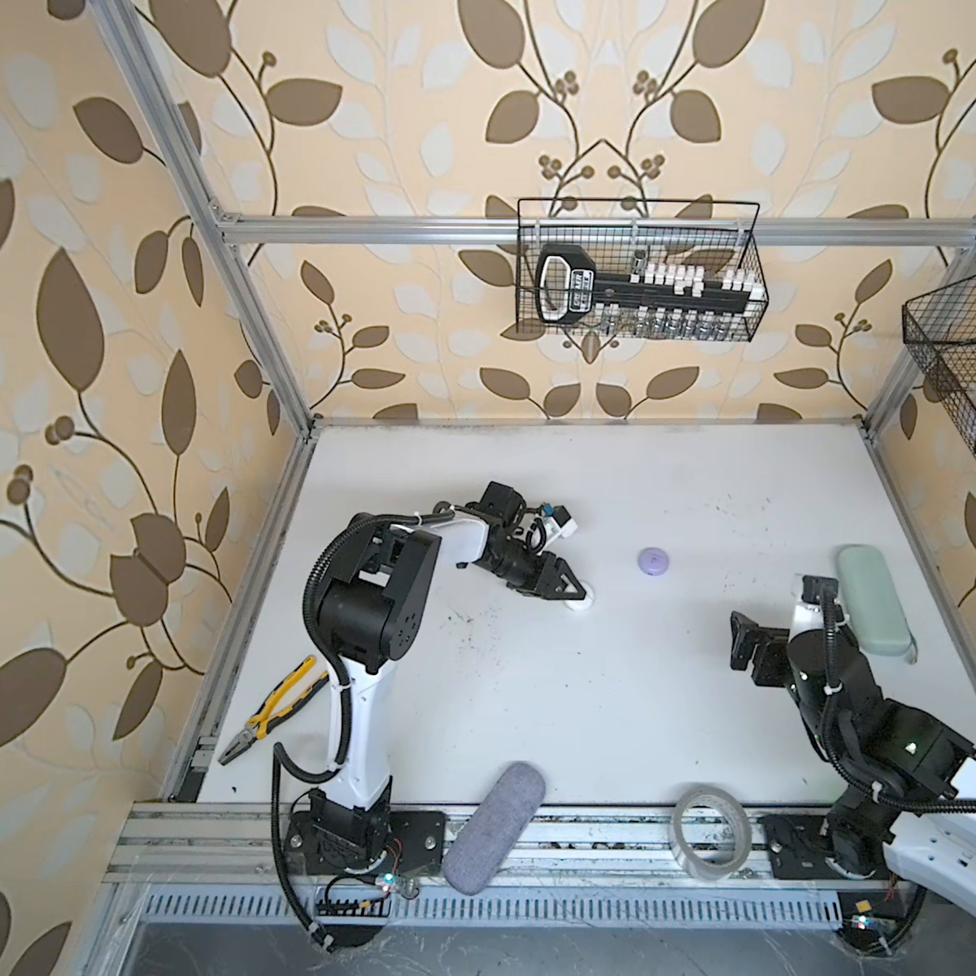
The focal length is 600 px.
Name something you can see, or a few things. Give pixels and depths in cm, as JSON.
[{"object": "purple earbud charging case", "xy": [653, 561], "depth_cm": 100.0}, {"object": "grey fabric glasses case", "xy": [510, 803], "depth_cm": 75.2}, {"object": "clear tape roll", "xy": [696, 867], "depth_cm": 70.9}]
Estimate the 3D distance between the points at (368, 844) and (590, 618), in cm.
43.4
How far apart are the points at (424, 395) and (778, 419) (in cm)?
73.1
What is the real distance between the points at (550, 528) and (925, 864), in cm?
59.6
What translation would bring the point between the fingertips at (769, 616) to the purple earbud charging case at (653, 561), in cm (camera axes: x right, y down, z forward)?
-11.8, -4.6, 20.9
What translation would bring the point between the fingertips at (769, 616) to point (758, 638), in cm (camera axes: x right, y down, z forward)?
-4.4, 0.6, -8.4
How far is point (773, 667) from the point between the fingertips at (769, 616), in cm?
10.3
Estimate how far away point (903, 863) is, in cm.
61.6
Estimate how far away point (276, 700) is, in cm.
87.1
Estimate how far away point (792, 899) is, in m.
0.718
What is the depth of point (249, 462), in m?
1.083
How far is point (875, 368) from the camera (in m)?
1.156
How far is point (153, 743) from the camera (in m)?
0.827
